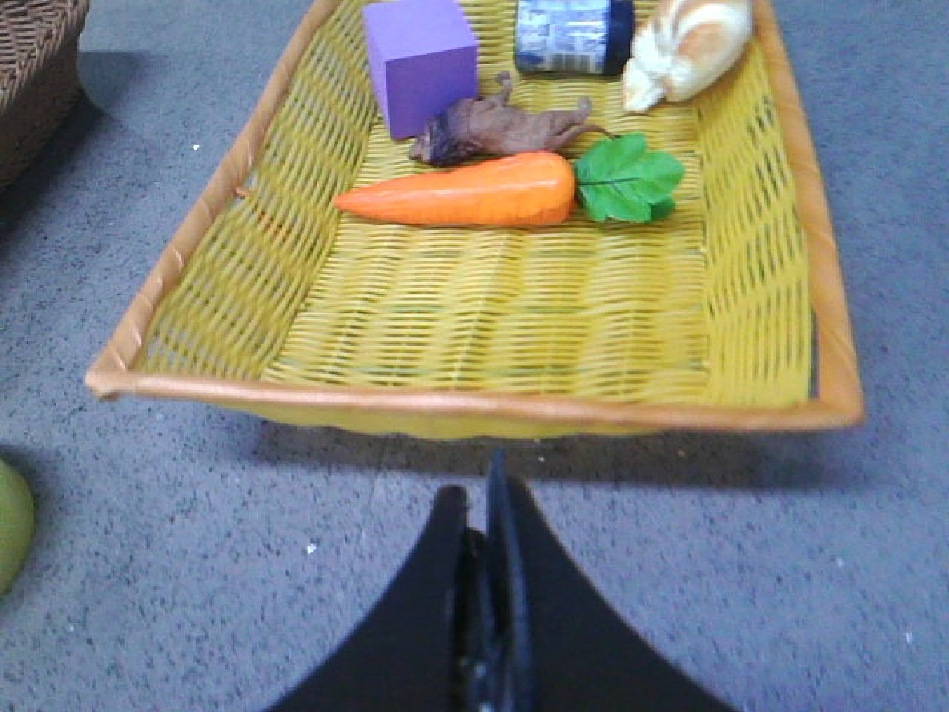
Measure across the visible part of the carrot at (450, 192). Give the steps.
Actual span ≈ 13.8 cm
Opposite edges: (337, 198), (575, 186)
Span in the image = sqrt((575 - 337)^2 + (198 - 186)^2) = 238 px
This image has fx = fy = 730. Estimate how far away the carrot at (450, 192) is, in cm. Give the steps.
Depth = focal length * actual span / span in the image = 730 * 13.8 / 238 = 42.3 cm
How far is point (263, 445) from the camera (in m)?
0.35
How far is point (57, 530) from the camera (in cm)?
33.7
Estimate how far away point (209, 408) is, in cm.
37.1
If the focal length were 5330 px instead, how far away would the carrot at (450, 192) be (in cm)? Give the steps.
Depth = focal length * actual span / span in the image = 5330 * 13.8 / 238 = 309.1 cm
